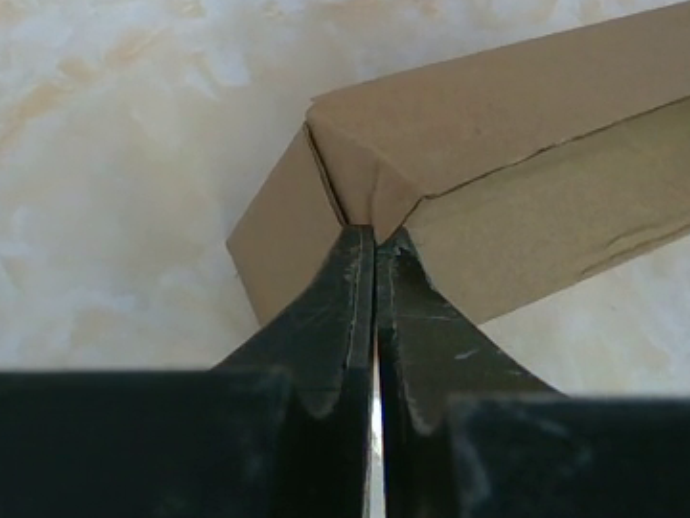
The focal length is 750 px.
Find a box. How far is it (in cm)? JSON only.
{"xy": [551, 139], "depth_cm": 14.8}
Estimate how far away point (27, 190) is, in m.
0.222
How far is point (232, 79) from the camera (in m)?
0.259
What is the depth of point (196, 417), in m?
0.033
